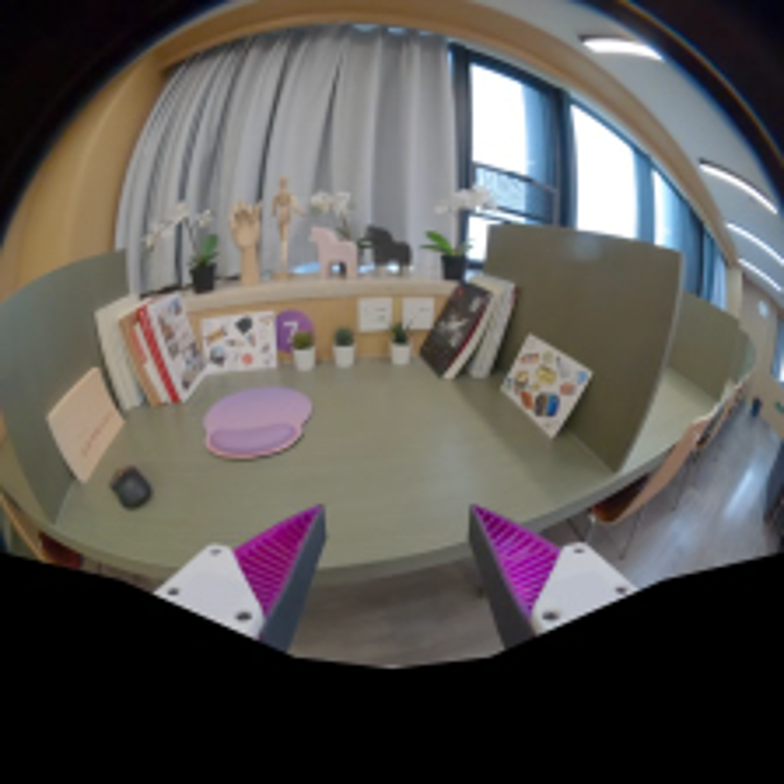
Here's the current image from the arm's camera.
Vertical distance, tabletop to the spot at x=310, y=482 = 0.0 centimetres
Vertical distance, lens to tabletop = 32.7 centimetres
